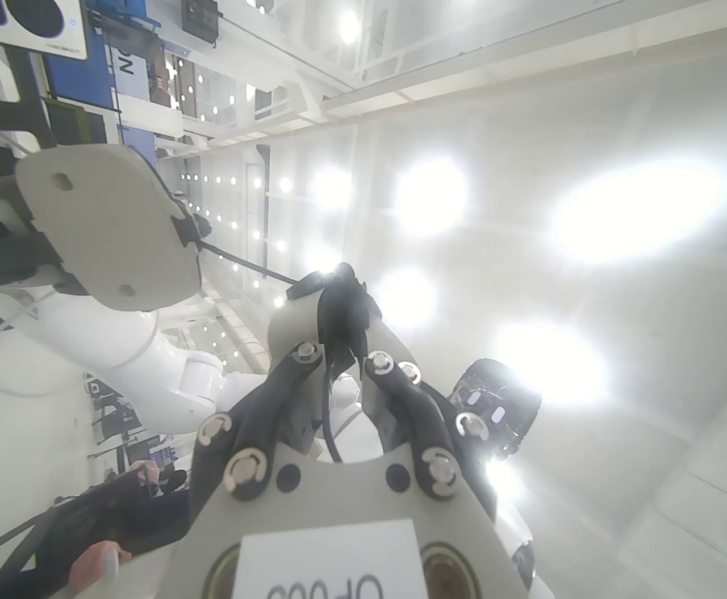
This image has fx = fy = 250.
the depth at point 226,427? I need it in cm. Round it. 7 cm
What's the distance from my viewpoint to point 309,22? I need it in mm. 4450 mm
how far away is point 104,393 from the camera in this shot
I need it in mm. 4070 mm
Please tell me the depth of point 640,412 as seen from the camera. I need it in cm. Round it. 283 cm
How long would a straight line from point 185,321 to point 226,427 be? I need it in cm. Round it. 749 cm
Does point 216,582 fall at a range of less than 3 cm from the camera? no
